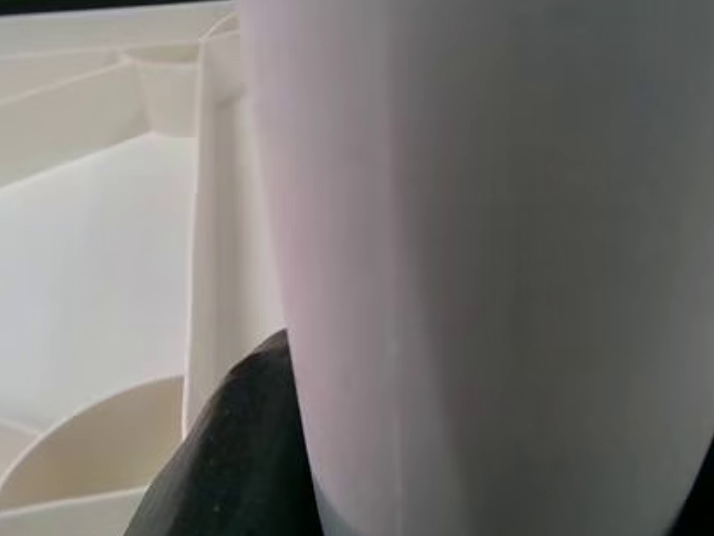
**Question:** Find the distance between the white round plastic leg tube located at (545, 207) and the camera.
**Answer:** 4.9 centimetres or so.

